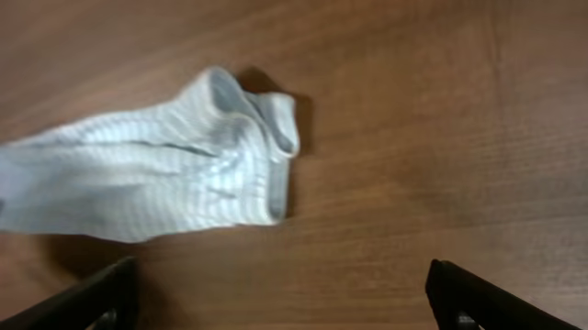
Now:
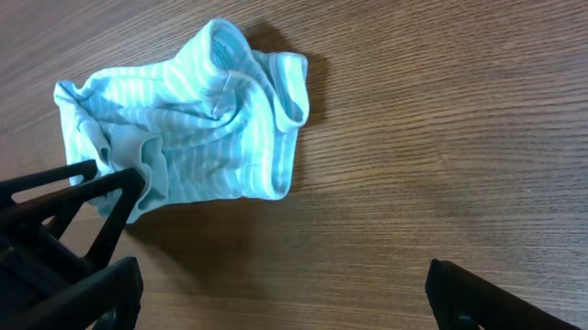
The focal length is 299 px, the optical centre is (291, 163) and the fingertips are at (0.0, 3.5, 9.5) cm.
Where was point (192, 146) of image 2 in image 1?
[191, 180]
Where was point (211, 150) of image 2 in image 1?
[209, 183]
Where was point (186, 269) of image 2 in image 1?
[179, 301]
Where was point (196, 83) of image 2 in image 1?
[198, 124]
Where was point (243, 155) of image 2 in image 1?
[240, 186]
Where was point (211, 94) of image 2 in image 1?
[212, 133]
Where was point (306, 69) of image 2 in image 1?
[294, 107]
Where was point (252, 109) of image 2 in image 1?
[247, 144]
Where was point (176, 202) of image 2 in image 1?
[174, 234]
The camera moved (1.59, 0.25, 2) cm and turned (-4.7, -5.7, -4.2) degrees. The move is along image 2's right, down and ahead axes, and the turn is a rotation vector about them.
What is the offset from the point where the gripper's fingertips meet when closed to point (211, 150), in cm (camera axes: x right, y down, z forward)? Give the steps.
Same point in image 1: (209, 183)
Lens distortion: small
Corrected for the turn = (209, 183) rotated by (4.7, 5.7, 4.2) degrees = (240, 153)
Shift in x = 240 − 211 = 29 px
Pixels from centre = 240 − 291 = -51 px
Depth = (focal length × move right − pixels from centre × move ahead) ÷ shift = (299 × 1.59 − (-51) × 2) ÷ 29 = (475.41 − (-102)) ÷ 29 = 577.41 ÷ 29 = 19.9 cm
Right of the camera = (x − centre x) × depth ÷ focal length = (211 − 291) × 19.9 ÷ 299 = -5.3 cm
Down from the camera = (y − centre y) × depth ÷ focal length = (150 − 163) × 19.9 ÷ 299 = -0.9 cm
Offset = (right, down, depth) − fingertips = (-5.3, -0.9, 19.9) − (0.0, 3.5, 9.5) = (-5.3, -4.4, 10.4) cm
Would the fingertips close on that exact spot? no
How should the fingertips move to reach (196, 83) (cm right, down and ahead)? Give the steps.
Same point in image 1: (198, 124)
Lens distortion: small
Corrected for the turn = (198, 124) rotated by (4.7, 5.7, 4.2) degrees = (233, 94)
Shift in x = 233 − 196 = 37 px
Pixels from centre = 233 − 291 = -58 px
Depth = (focal length × move right − pixels from centre × move ahead) ÷ shift = (299 × 1.59 − (-58) × 2) ÷ 37 = (475.41 − (-116)) ÷ 37 = 591.41 ÷ 37 = 16.0 cm
Right of the camera = (x − centre x) × depth ÷ focal length = (196 − 291) × 16.0 ÷ 299 = -5.1 cm
Down from the camera = (y − centre y) × depth ÷ focal length = (83 − 163) × 16.0 ÷ 299 = -4.3 cm
Offset = (right, down, depth) − fingertips = (-5.1, -4.3, 16.0) − (0.0, 3.5, 9.5) = (-5.1, -7.8, 6.5) cm
Would the fingertips close on that exact spot? no
